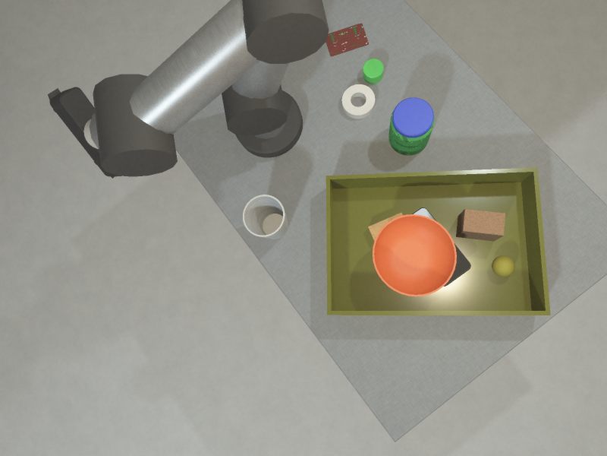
Is the separation between the cup @ <265, 217> and the camera under 200cm? Write 1 for yes and 0 for no.
Answer: 1
Depth check: which is nearer the camera, the bowl @ <414, 255> or pixel <561, 130>?
Answer: The bowl @ <414, 255>
Need depth of the box @ <480, 225> from the camera. (in cm) A rough figure will do.
Answer: Around 84cm
Camera-to-pixel <93, 283> range? (in cm) A rough figure will do.
Answer: Around 192cm
Give me the depth of the cylinder @ <372, 71>. (in cm) A rough figure will do.
Answer: Around 97cm
How far off is pixel <215, 112> from whoever took this picture? (in cm) A rough figure will do.
Answer: Around 104cm
